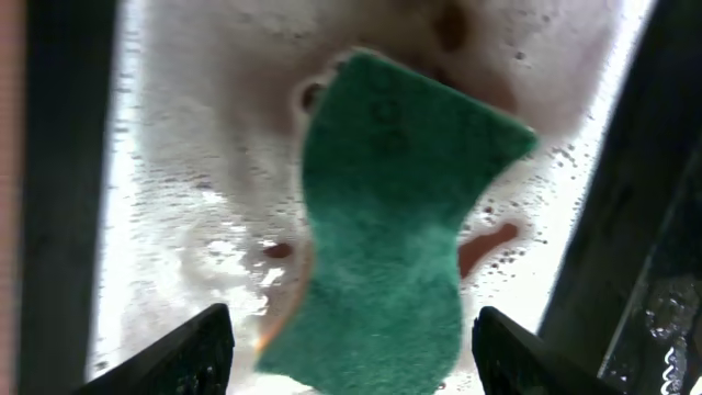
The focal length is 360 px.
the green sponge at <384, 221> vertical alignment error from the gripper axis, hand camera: Up 0.6 in.
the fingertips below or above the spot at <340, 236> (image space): Below.
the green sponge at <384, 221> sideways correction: Right 0.4 in.
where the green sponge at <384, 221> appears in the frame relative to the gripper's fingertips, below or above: Above.
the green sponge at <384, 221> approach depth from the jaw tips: 1.2 in.
